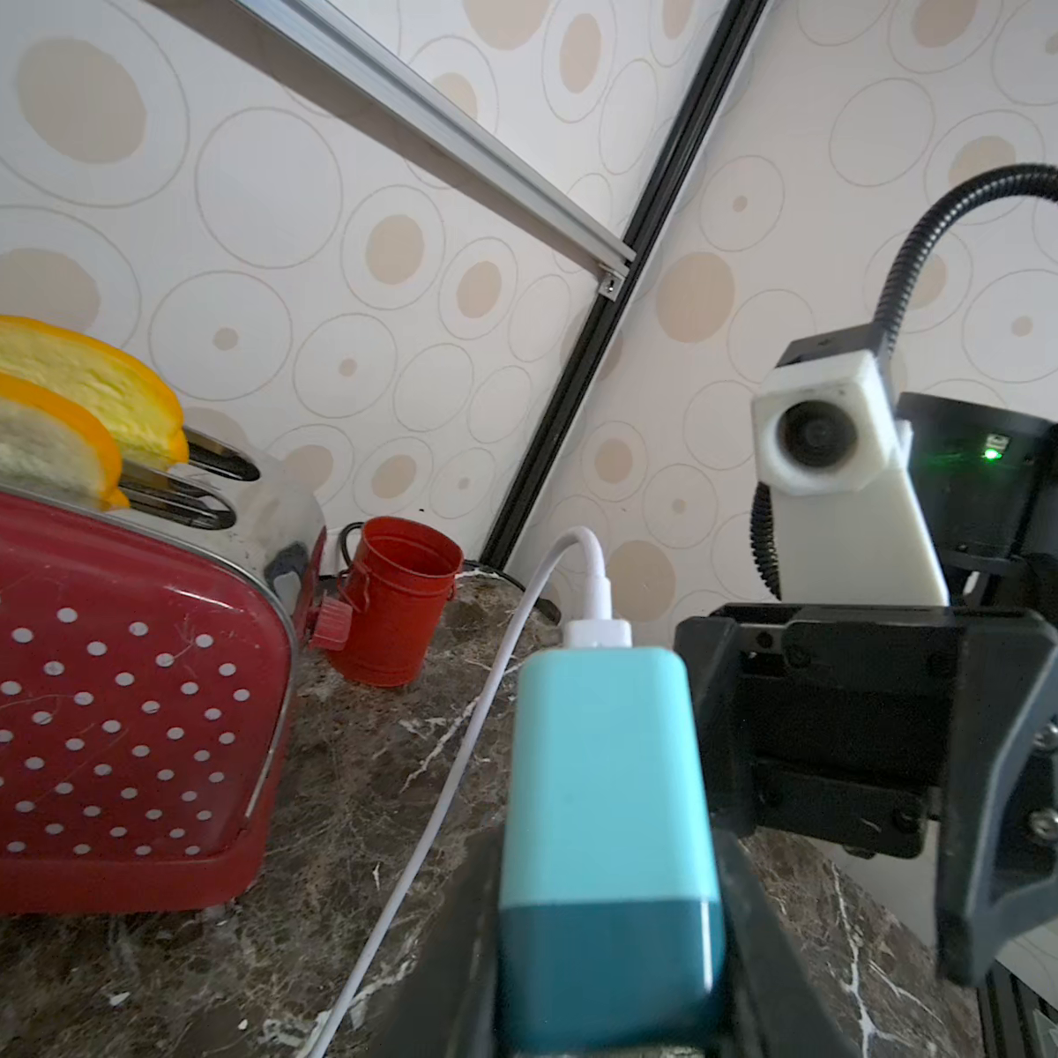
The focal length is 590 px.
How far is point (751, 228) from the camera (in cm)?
70.9
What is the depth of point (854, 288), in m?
0.659
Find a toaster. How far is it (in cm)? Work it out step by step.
Position in the image: (21, 698)
Edges: (28, 498), (28, 912)
Apparent span = 912 - 498 = 414 px
True span ≈ 18.7 cm
Depth = focal length · true span / apparent span = 590 · 18.7 / 414 = 26.6 cm
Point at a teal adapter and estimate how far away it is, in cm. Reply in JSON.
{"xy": [603, 786], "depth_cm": 7.6}
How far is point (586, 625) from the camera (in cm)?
10.1
